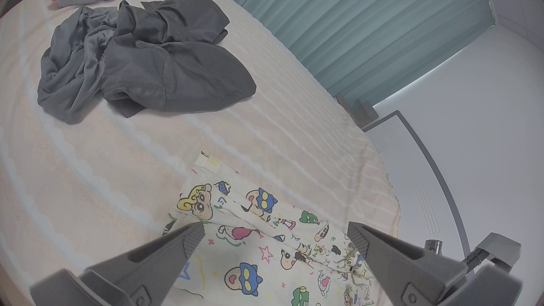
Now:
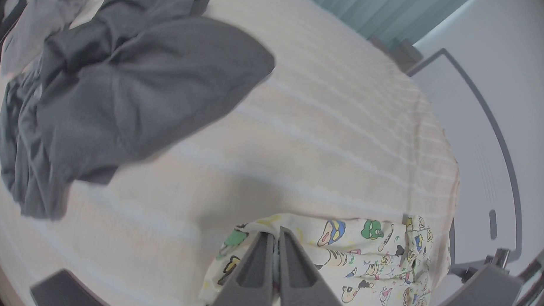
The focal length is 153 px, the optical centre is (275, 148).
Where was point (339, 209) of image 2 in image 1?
[282, 193]
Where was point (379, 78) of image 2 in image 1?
[334, 125]
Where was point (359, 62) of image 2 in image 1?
[318, 110]
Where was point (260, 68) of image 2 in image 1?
[246, 91]
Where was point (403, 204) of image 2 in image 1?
[340, 216]
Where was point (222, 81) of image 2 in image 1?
[222, 89]
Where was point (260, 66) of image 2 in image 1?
[246, 90]
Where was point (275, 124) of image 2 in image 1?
[247, 126]
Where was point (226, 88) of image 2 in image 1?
[224, 94]
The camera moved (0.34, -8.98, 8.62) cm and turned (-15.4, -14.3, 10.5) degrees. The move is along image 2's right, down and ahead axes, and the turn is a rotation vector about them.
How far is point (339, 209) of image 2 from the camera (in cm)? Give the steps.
In image 1: (282, 193)
Lens distortion: too large to triangulate
Depth ≈ 20.2 cm
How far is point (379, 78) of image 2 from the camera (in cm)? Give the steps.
In image 1: (334, 125)
Lens distortion: too large to triangulate
Depth ≈ 55.3 cm
